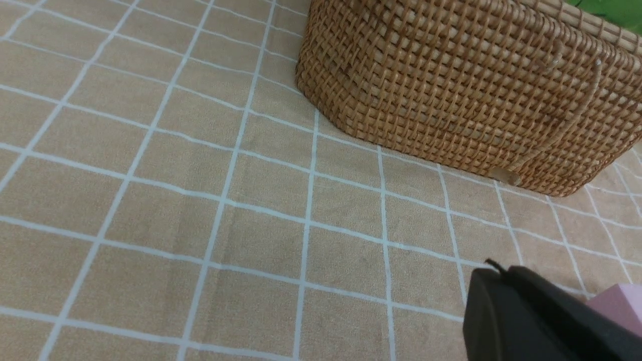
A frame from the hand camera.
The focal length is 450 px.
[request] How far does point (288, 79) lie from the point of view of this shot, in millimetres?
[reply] 353 mm
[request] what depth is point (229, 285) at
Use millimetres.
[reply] 215 mm
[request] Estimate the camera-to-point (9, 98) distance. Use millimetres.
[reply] 241 mm
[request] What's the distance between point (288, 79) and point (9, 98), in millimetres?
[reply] 182 mm
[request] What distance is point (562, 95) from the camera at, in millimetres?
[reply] 288 mm
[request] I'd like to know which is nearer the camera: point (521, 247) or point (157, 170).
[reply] Point (157, 170)
